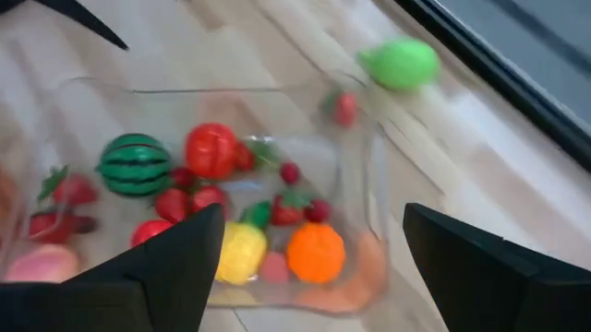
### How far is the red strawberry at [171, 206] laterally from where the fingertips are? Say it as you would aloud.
left by twelve centimetres

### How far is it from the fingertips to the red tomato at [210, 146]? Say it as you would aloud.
nineteen centimetres

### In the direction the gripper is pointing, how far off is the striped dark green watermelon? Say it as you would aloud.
fifteen centimetres

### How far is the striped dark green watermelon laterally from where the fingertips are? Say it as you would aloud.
left by fifteen centimetres

